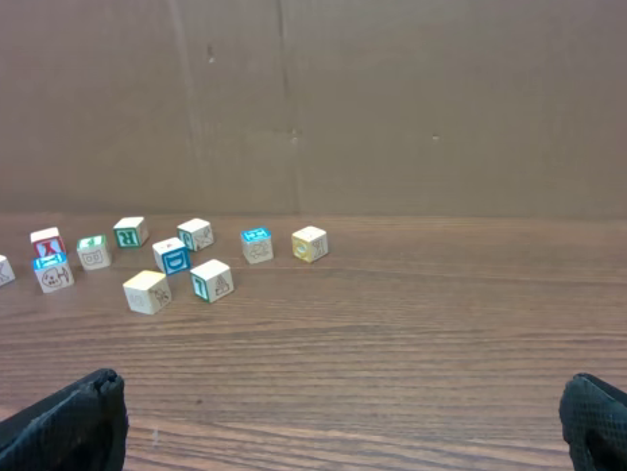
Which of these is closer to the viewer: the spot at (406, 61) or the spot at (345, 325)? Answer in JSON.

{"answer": "spot at (345, 325)"}

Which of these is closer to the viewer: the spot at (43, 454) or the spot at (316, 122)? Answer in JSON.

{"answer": "spot at (43, 454)"}

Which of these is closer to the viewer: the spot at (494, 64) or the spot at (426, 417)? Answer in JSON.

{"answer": "spot at (426, 417)"}

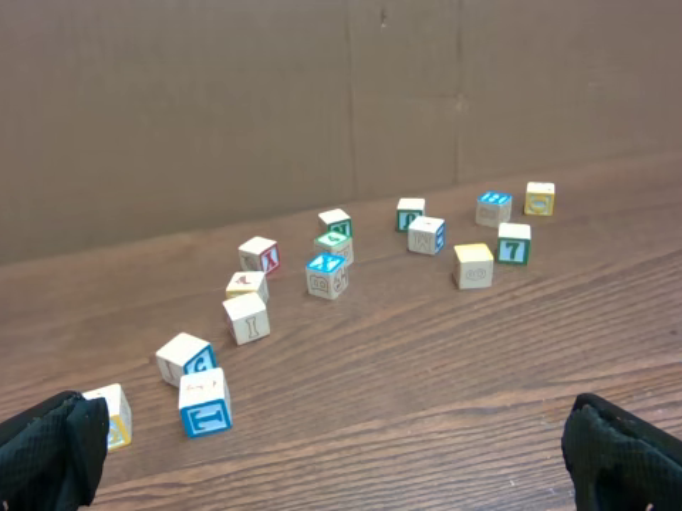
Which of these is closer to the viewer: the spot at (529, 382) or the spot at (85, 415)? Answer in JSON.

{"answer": "spot at (85, 415)"}

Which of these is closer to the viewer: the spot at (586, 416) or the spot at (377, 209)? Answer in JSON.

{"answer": "spot at (586, 416)"}

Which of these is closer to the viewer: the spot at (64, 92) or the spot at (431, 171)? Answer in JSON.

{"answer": "spot at (64, 92)"}

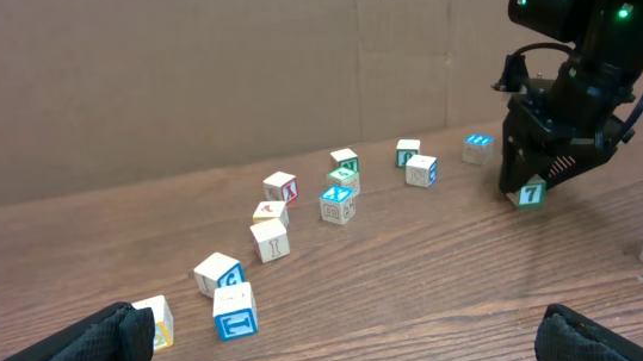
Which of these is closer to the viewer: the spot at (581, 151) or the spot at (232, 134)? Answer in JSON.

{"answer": "spot at (581, 151)"}

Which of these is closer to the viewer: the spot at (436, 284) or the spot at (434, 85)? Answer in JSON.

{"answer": "spot at (436, 284)"}

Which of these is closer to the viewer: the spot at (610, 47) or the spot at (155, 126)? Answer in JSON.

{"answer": "spot at (610, 47)"}

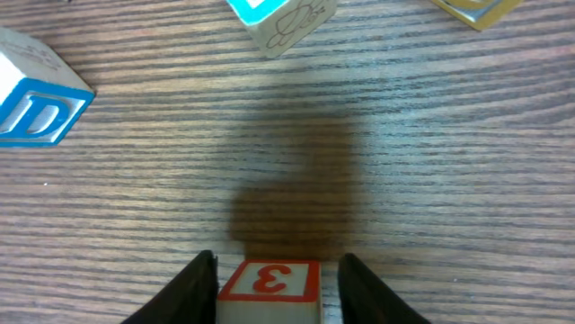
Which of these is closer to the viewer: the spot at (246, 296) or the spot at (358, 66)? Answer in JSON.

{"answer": "spot at (246, 296)"}

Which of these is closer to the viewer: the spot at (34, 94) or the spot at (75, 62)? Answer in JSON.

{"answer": "spot at (34, 94)"}

